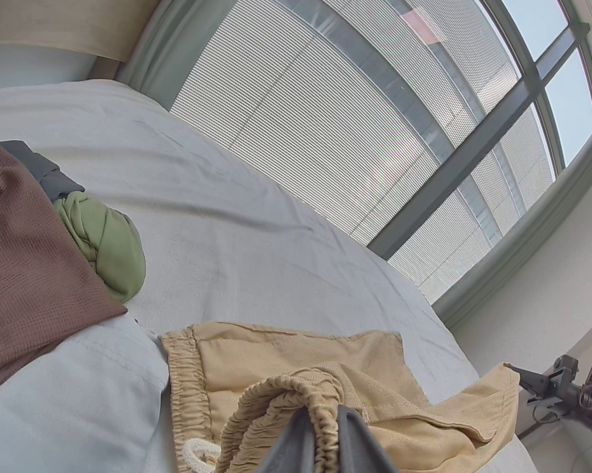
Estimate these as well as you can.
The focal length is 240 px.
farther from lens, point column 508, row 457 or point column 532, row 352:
point column 532, row 352
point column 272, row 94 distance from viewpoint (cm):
104
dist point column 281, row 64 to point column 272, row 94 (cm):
14
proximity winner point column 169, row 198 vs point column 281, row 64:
point column 169, row 198
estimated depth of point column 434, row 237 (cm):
142
